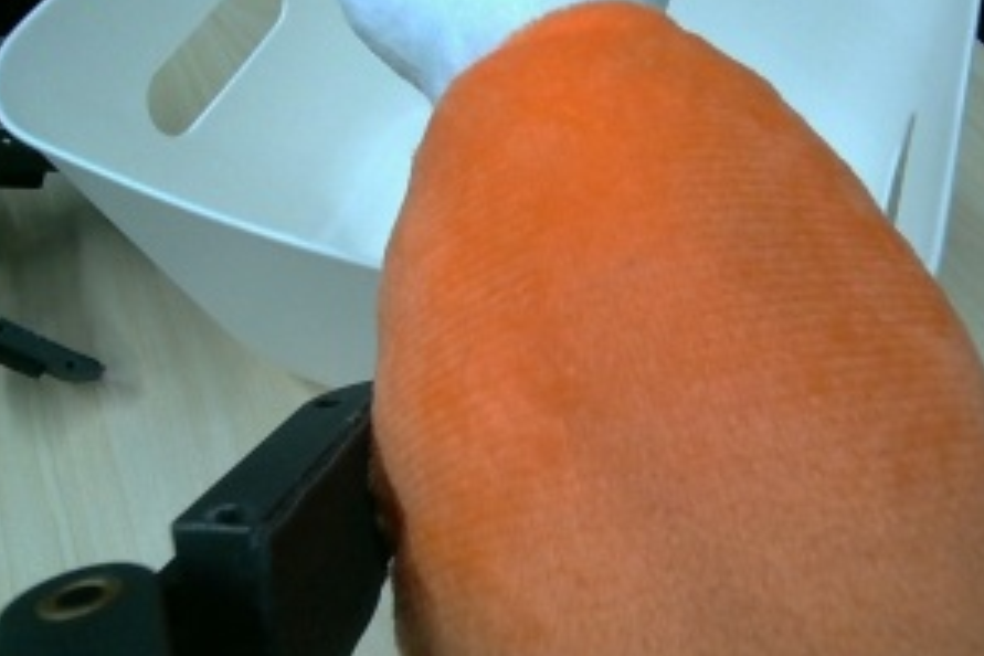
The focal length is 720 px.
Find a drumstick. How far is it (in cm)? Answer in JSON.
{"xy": [680, 402], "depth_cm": 6.3}
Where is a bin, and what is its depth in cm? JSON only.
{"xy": [114, 120], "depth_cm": 23.2}
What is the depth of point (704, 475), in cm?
6.2
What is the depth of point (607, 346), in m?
0.065
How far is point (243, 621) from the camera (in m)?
0.063
